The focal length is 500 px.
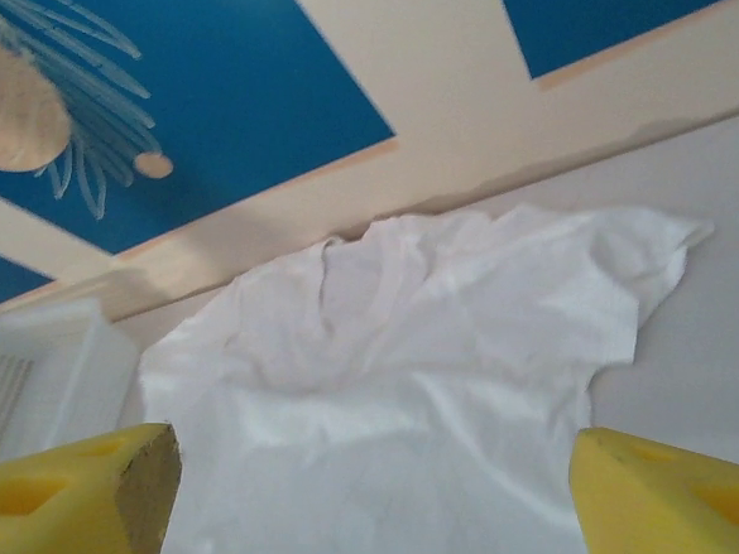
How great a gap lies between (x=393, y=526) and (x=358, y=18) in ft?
1.35

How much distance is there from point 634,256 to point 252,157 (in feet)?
1.18

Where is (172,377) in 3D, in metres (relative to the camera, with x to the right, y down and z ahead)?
(-0.264, 0.135, 0.662)

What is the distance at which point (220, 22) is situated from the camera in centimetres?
35.6

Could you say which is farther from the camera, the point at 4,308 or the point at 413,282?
the point at 4,308

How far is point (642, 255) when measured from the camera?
420mm

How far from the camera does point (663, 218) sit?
42.3 centimetres

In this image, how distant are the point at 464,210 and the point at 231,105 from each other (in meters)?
0.26

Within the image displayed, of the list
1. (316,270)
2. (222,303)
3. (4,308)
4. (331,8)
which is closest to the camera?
(331,8)

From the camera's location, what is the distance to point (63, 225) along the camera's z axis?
576 mm

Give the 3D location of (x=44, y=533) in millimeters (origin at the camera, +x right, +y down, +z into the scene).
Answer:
(-39, 31, 59)

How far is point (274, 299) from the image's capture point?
0.63m

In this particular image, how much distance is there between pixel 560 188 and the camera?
19.24 inches

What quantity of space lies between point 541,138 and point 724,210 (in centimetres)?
16.0

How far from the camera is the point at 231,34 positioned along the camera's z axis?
365mm

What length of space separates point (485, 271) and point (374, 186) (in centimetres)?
14.3

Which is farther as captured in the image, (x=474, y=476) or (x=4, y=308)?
(x=4, y=308)

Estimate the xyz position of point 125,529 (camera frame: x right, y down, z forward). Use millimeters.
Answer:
(-38, 39, 77)

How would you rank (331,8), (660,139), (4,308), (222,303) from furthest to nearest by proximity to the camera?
(4,308) > (222,303) > (660,139) > (331,8)

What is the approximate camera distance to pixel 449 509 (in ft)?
1.35

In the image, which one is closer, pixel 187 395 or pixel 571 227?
pixel 571 227

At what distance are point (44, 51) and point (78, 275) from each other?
1.240 ft

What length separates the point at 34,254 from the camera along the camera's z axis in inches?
24.87
